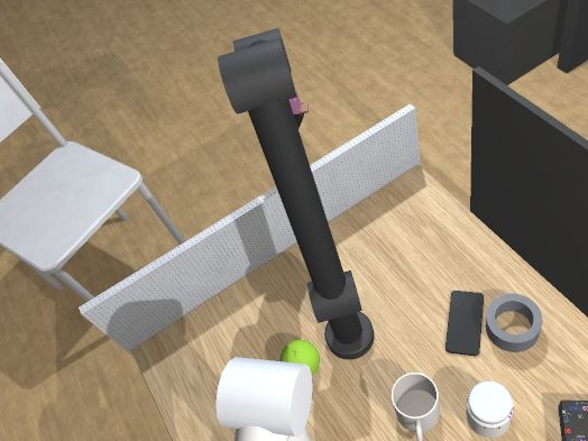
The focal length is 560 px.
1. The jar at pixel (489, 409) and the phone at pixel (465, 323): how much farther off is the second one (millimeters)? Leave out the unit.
195
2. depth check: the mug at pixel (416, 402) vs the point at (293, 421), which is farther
mug at pixel (416, 402)
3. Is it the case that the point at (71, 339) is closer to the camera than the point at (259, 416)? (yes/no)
No
